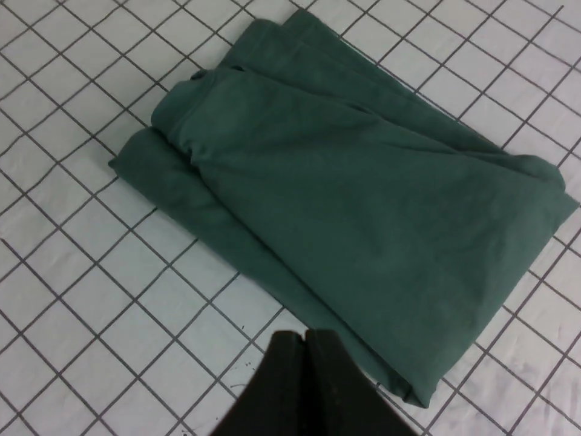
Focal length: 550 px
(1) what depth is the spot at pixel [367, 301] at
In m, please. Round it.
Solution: roughly 0.42 m
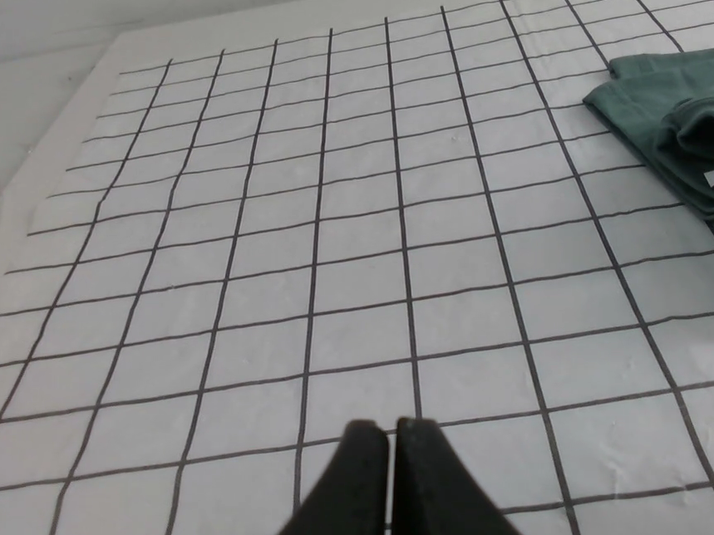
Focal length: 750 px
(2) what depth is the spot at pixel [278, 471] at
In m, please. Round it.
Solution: roughly 0.28 m
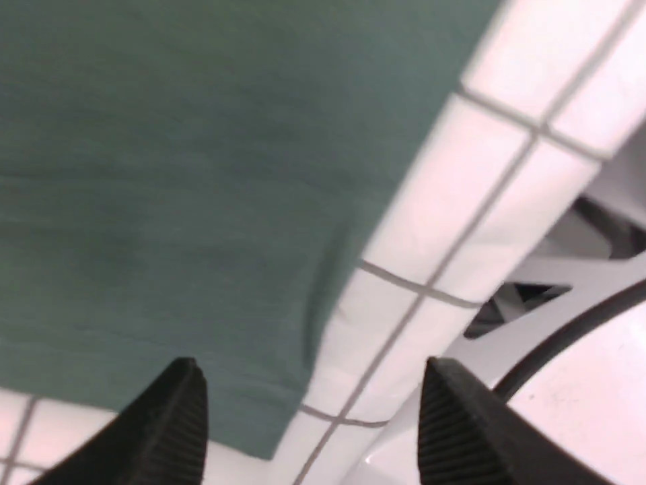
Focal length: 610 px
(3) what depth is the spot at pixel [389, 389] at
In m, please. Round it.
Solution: roughly 0.17 m
